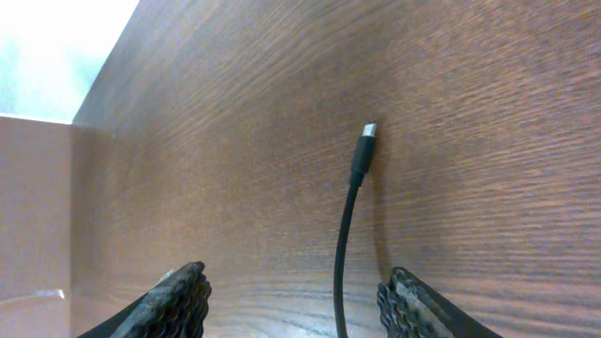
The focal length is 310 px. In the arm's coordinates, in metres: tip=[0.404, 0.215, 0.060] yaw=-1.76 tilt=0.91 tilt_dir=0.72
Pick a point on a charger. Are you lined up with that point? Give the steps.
Charger: at (347, 225)
Spot straight below the gripper: (402, 250)
Error right in the image ≈ -0.026 m
Error up in the image ≈ 0.010 m
Image right, in the arm's axes = (cos(yaw), sin(yaw)) = (cos(-1.76), sin(-1.76)) = (-0.188, -0.982)
Image up, in the arm's axes = (-sin(yaw), cos(yaw)) = (0.982, -0.188)
Move = error right · image right + error up · image up = -0.026 · (-0.188, -0.982) + 0.010 · (0.982, -0.188) = (0.015, 0.024) m
Goal = tip + move = (0.404, 0.215) + (0.015, 0.024) = (0.419, 0.239) m
Distance to move = √(0.015² + 0.024²) = 0.028 m
Lined up (within 0.02 m)? 0.028 ≥ 0.02, so no
